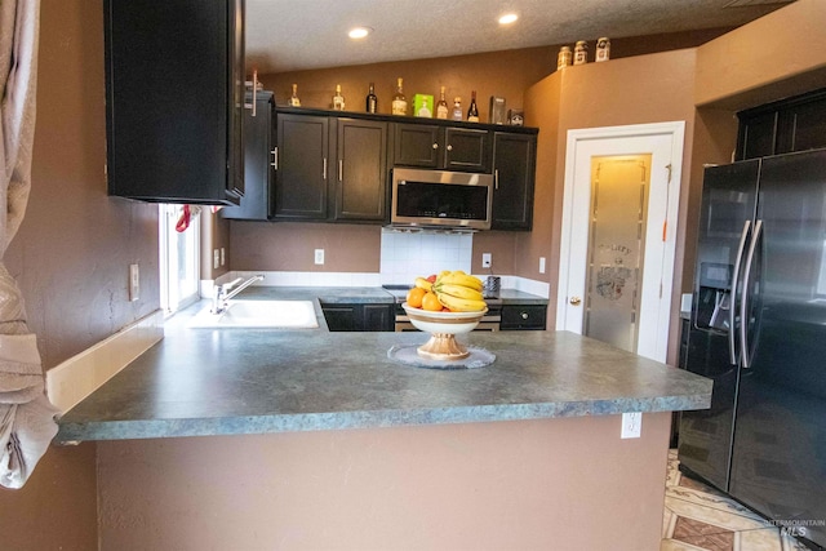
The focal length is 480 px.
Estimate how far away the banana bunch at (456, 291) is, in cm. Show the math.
Edge pixels: (433, 289), (483, 289)
Physical size ≈ 15.2 cm
Size in pixels = 483 − 433 = 50 px
Distance = focal length × physical size / size in pixels = 480 × 15.2 / 50 = 145.9 cm
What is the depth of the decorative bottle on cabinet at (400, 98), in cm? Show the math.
Edge pixels: (399, 77), (399, 115)
Physical size ≈ 29.5 cm
Size in pixels = 115 − 77 = 38 px
Distance = focal length × physical size / size in pixels = 480 × 29.5 / 38 = 372.6 cm
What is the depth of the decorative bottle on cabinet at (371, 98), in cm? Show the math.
Edge pixels: (372, 82), (372, 113)
Physical size ≈ 23.9 cm
Size in pixels = 113 − 82 = 31 px
Distance = focal length × physical size / size in pixels = 480 × 23.9 / 31 = 370.1 cm
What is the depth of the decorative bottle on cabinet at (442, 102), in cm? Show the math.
Edge pixels: (442, 86), (442, 119)
Physical size ≈ 26.3 cm
Size in pixels = 119 − 86 = 33 px
Distance = focal length × physical size / size in pixels = 480 × 26.3 / 33 = 382.5 cm
